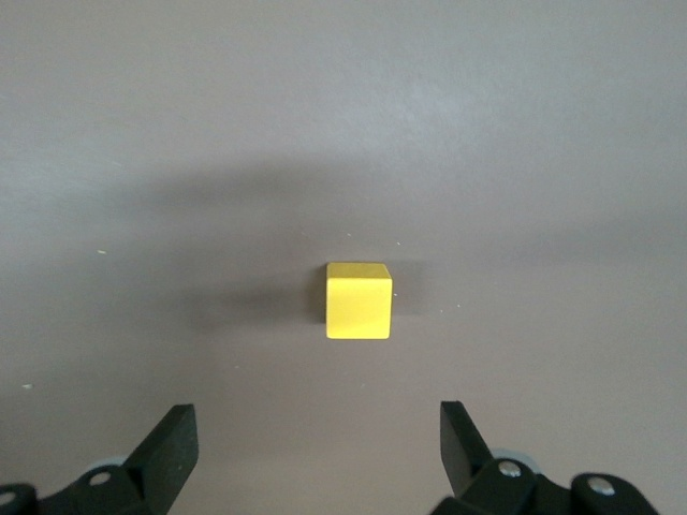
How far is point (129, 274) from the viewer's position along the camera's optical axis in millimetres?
366

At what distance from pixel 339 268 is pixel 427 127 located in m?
0.139

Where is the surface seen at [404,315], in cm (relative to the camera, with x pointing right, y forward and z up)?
(5.3, 38.4, -5.2)

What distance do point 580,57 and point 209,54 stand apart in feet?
0.977

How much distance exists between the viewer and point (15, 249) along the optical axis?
0.358 meters

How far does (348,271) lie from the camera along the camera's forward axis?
34.4 cm

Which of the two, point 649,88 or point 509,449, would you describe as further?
point 509,449

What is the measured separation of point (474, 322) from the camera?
387mm

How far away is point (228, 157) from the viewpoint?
1.130 ft

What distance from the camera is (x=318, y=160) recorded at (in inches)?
13.68

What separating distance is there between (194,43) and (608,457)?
552 mm

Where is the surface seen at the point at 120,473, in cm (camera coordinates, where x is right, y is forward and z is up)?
(-5.8, 10.7, -5.6)

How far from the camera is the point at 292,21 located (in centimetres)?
32.2

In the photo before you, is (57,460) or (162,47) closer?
(162,47)

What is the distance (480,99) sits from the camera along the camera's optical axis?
34.0 centimetres

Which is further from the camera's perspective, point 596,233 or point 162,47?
point 596,233

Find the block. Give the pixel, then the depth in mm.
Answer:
(359, 302), 329 mm

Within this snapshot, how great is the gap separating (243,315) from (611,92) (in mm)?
369
